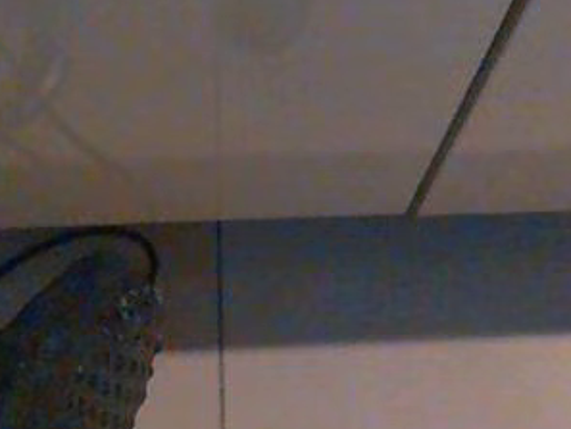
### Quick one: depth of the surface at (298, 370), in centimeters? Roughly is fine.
Around 62 cm.

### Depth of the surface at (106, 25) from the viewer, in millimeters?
Around 296 mm.

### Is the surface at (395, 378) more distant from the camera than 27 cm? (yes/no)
Yes.

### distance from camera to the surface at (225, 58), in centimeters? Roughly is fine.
Around 32 cm.

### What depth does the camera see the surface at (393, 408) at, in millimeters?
Around 609 mm.

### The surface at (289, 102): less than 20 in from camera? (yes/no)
Yes.

